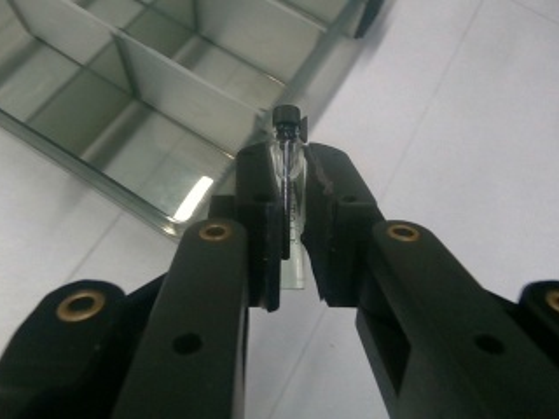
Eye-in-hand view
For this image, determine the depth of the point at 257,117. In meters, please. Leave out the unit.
0.13
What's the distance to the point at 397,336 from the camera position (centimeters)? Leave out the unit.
7
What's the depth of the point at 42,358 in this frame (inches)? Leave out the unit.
2
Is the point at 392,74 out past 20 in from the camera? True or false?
false
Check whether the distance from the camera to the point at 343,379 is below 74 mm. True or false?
false
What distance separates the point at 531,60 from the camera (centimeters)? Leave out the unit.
22
